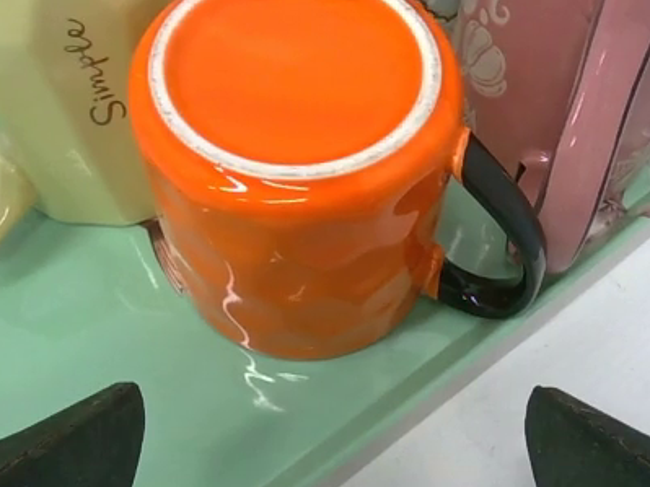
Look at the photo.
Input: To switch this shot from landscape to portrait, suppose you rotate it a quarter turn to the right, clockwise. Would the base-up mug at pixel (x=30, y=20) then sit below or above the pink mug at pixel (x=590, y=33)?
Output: Above.
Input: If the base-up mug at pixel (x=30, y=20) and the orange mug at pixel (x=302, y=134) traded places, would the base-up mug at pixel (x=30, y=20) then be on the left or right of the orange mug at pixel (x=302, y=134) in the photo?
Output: Right.
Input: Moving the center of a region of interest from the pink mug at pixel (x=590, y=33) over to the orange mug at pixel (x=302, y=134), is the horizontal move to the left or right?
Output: Left.
